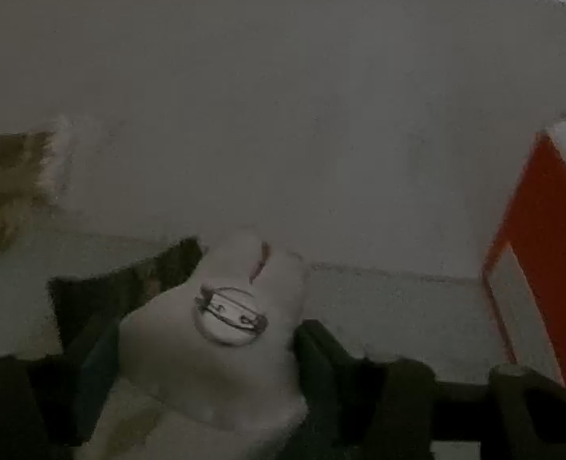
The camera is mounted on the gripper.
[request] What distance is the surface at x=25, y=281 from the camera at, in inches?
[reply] Approximately 12.1 in.
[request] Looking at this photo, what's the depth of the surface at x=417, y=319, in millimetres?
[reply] About 294 mm from the camera.
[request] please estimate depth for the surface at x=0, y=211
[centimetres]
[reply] It's 31.9 cm away.
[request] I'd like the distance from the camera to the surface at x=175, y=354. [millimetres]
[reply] I'd say 135 mm.
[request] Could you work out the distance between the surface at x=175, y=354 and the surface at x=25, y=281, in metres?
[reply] I get 0.208 m.
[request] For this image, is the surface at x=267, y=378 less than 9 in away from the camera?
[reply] Yes
